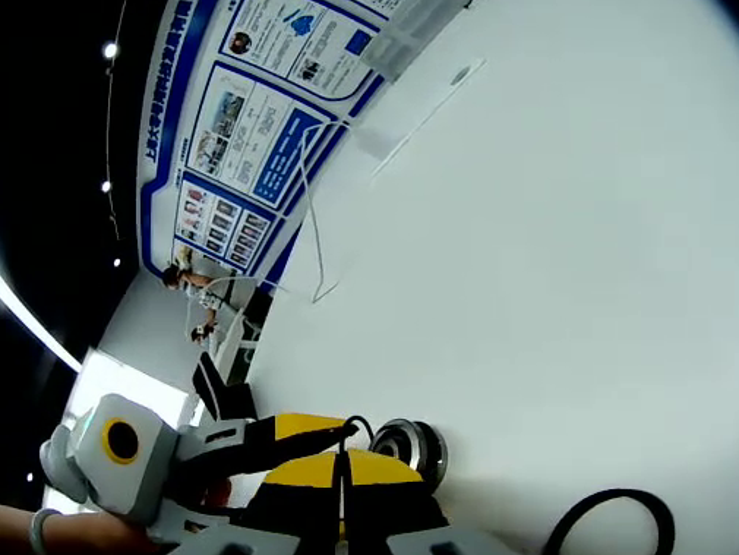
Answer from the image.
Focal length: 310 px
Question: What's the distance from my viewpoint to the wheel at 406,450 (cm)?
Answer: That's 12.2 centimeters.

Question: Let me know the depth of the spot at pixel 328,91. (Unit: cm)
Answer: I'd say 188.2 centimeters.

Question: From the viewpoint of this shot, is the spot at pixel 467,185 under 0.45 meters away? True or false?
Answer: True

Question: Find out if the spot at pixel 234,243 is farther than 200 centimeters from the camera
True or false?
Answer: True

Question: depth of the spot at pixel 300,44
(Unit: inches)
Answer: About 62.6 inches from the camera.

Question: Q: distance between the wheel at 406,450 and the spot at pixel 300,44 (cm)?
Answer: Around 223.6 centimeters, point to point.

